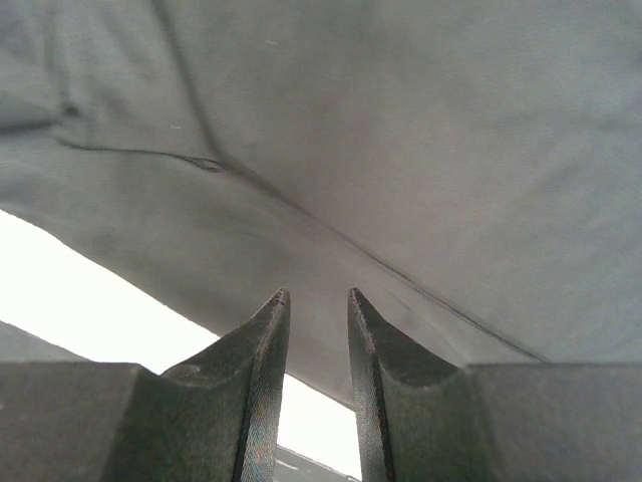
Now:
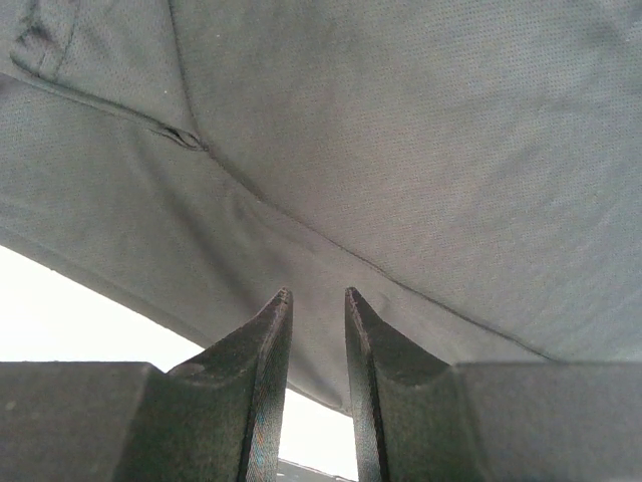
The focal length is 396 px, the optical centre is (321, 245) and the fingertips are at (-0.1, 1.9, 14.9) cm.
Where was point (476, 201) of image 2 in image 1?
[511, 216]
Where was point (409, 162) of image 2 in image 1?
[445, 172]
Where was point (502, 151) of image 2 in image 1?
[542, 168]
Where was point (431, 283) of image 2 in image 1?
[458, 294]
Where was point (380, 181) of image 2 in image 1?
[413, 189]
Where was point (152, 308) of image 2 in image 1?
[176, 303]
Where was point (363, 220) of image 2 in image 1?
[391, 227]
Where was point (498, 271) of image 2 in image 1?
[528, 287]
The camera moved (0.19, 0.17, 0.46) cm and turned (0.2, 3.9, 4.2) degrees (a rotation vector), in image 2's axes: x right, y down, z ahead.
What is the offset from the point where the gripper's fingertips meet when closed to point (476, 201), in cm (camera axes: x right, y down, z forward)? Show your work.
Match in image 1: (511, 216)
Lens distortion: small
With the camera's turn undone = (511, 216) rotated by (-0.2, -3.9, -4.2) degrees = (476, 206)
Disparity in y = 206 - 201 = 5 px, too small to triangulate
Estimated depth ~ 19.4 cm
Right of the camera = (x - centre x) * depth / focal length = (476 - 321) * 19.4 / 396 = 7.6 cm
Down from the camera = (y - centre y) * depth / focal length = (201 - 245) * 19.4 / 396 = -2.2 cm
Offset = (right, down, depth) - fingertips = (7.6, -2.2, 19.4) - (-0.1, 1.9, 14.9) = (7.7, -4.1, 4.5) cm
Would closing now pinch that exact spot? no
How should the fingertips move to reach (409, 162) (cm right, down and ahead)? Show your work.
Match in image 1: (445, 172)
Lens distortion: small
With the camera's turn undone = (445, 172) rotated by (-0.2, -3.9, -4.2) degrees = (410, 167)
Disparity in y = 167 - 162 = 5 px, too small to triangulate
Estimated depth ~ 18.4 cm
Right of the camera = (x - centre x) * depth / focal length = (409 - 321) * 18.4 / 396 = 4.1 cm
Down from the camera = (y - centre y) * depth / focal length = (162 - 245) * 18.4 / 396 = -3.9 cm
Offset = (right, down, depth) - fingertips = (4.1, -3.9, 18.4) - (-0.1, 1.9, 14.9) = (4.2, -5.8, 3.5) cm
Would closing now pinch that exact spot? no
